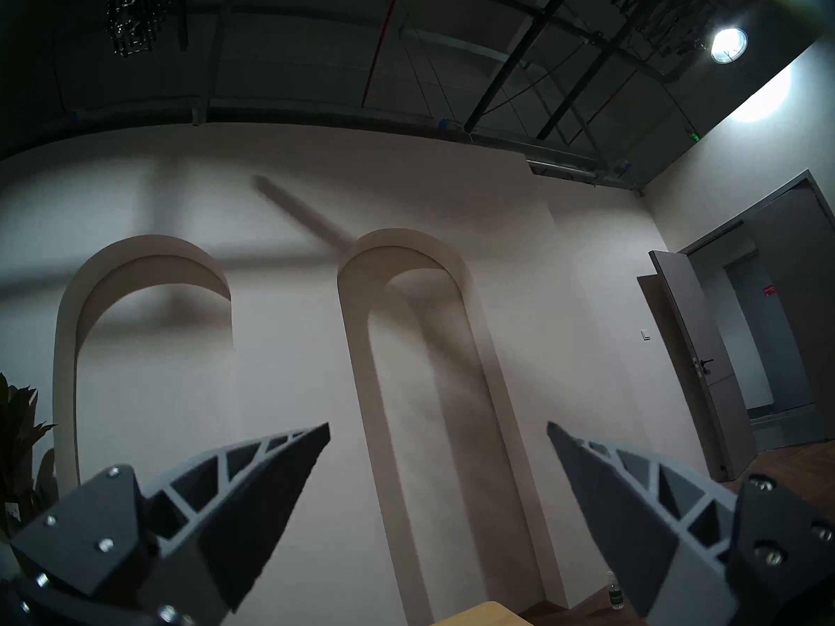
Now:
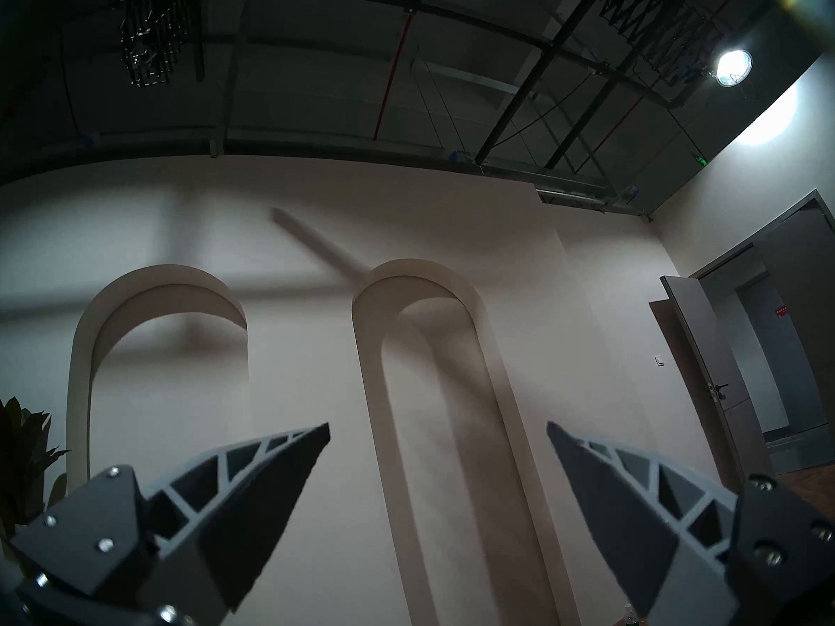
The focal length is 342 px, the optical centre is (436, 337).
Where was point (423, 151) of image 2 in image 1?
[411, 118]
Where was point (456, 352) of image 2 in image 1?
[443, 324]
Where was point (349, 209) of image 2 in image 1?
[334, 178]
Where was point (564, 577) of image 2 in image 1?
[548, 544]
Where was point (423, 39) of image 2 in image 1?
[413, 5]
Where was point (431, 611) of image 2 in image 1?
[418, 577]
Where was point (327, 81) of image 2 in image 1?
[313, 47]
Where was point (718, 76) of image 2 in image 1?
[712, 52]
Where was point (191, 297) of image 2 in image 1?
[174, 269]
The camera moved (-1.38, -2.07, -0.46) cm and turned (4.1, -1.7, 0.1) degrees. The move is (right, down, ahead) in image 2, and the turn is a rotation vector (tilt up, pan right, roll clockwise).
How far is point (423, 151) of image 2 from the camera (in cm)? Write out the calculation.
Match in image 1: (411, 118)
Lens distortion: too large to triangulate
Depth by eye ≈ 252.8 cm
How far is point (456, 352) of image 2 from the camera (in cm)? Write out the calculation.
Match in image 1: (443, 324)
Lens distortion: small
With the camera's turn undone = (443, 324) rotated by (-4.1, 1.7, -0.1) degrees = (453, 348)
Shift in y = 348 − 352 = -4 px, too small to triangulate
Depth by eye ≈ 207.7 cm
